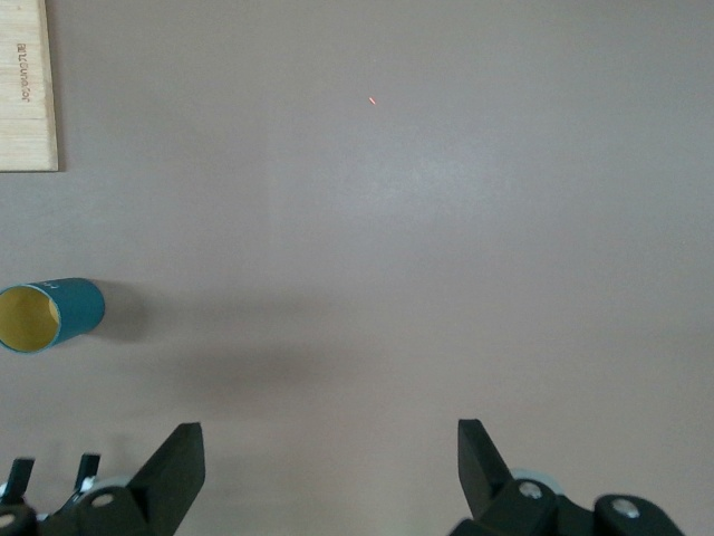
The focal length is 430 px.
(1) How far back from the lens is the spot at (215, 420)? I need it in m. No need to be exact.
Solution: 0.61m
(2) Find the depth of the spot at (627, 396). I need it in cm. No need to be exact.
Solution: 62cm
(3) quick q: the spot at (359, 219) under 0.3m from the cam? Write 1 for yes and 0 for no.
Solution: 0
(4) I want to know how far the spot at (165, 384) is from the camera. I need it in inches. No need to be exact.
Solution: 24in
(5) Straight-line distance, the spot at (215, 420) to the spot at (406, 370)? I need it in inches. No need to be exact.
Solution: 11in
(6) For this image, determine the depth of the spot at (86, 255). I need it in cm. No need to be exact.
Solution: 58cm
